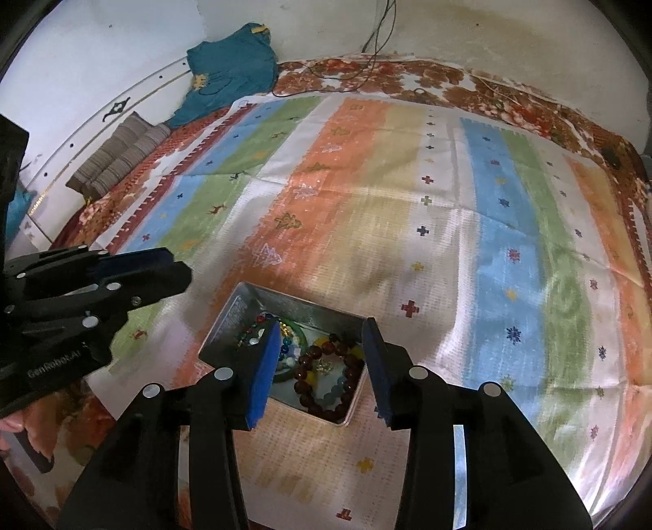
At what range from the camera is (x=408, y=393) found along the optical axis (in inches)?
2.89

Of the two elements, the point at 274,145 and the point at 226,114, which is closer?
the point at 274,145

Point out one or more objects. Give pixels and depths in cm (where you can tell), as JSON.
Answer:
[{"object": "tin", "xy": [228, 321], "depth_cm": 23.0}, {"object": "green bangle", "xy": [299, 332]}, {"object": "dark bead bracelet", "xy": [326, 379]}]

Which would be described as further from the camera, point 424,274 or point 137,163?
point 137,163

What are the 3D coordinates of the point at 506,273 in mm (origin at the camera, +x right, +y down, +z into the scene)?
(240, 9, 269)

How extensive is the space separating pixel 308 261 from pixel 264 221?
0.339 ft

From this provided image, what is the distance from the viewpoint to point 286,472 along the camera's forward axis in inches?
6.87

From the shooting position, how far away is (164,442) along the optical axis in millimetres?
47

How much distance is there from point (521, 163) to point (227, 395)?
62.7 centimetres

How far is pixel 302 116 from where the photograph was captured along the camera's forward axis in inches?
21.64

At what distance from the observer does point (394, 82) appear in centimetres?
63.1

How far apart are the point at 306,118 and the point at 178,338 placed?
1.792 feet

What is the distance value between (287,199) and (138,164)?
61.6cm

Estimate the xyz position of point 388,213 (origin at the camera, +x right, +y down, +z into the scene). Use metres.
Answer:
(0.091, -0.076, 0.345)

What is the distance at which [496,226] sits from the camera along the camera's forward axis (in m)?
0.305

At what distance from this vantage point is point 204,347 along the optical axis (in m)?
0.200

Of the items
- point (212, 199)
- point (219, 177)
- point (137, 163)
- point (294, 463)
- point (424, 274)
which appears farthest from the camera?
point (137, 163)

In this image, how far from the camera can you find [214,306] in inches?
11.45
